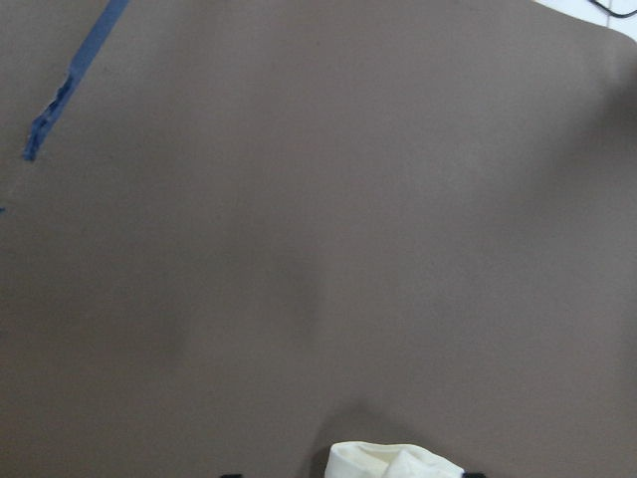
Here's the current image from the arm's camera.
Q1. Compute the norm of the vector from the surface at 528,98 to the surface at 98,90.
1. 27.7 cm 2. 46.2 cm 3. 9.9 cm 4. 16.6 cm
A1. 1.

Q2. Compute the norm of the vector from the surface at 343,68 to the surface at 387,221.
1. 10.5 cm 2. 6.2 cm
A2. 1.

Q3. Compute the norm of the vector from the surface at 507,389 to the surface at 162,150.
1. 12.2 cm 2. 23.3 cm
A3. 2.

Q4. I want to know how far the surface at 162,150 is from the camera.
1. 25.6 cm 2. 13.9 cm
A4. 1.

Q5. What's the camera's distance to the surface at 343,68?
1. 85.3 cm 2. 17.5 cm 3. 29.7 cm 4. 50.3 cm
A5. 3.

